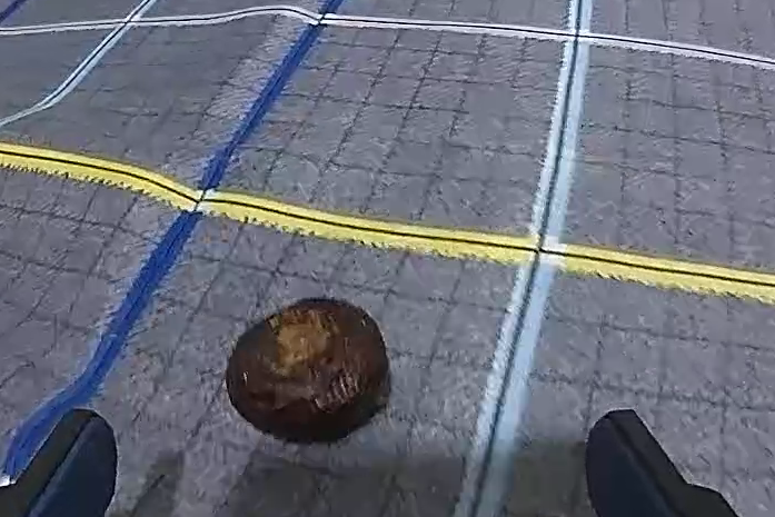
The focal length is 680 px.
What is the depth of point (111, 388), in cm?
16.9
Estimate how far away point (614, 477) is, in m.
0.099
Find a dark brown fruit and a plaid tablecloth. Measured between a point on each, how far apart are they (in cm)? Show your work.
Dark brown fruit: at (304, 370), depth: about 14.4 cm
Plaid tablecloth: at (685, 132), depth: about 19.9 cm
Gap across the image: about 13.2 cm
Depth gap = 19.9 - 14.4 = 5.5 cm
Total distance = sqrt(gap across the image^2 + depth gap^2) = sqrt(13.2^2 + 5.5^2) = 14.3 cm
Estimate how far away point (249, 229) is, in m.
0.200
